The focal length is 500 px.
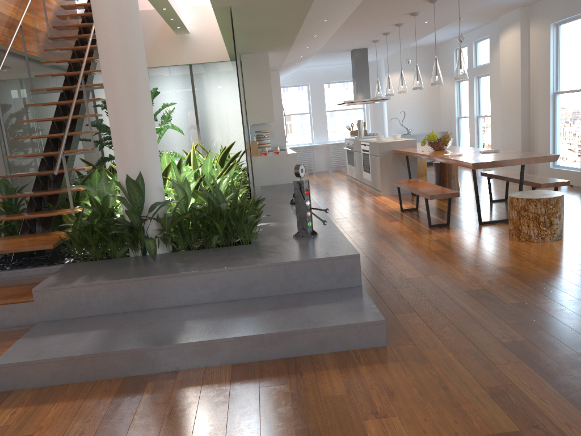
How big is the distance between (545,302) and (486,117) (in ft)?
24.8

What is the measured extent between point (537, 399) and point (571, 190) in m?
5.62

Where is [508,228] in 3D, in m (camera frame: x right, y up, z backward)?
(2.21, -0.11, -5.10)

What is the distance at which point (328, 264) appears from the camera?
3.27 m

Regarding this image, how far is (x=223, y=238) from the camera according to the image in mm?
3861

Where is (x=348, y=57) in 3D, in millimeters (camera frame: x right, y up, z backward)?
(1245, 3443, -10770)

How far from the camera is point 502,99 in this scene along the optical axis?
28.8 ft

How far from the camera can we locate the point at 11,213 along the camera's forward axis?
461 cm

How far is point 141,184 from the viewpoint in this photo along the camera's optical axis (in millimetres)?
3656

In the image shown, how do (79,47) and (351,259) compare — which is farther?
(79,47)

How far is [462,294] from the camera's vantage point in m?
3.41

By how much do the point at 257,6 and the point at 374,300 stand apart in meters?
2.72

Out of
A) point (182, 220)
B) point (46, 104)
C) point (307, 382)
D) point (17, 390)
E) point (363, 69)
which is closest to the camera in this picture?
point (307, 382)

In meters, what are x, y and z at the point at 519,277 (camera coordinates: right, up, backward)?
(1.66, -0.43, -3.65)

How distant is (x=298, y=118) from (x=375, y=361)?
10.4 meters

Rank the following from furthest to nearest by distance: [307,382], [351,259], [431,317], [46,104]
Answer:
[46,104] > [351,259] > [431,317] > [307,382]

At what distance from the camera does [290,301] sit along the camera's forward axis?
124 inches

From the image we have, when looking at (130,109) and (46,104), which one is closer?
(130,109)

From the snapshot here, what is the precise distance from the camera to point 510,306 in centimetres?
314

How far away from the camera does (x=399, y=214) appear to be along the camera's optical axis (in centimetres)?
630

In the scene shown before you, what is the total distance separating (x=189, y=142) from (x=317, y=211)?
12.2 ft

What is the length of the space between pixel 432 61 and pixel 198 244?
976cm

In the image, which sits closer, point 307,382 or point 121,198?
point 307,382
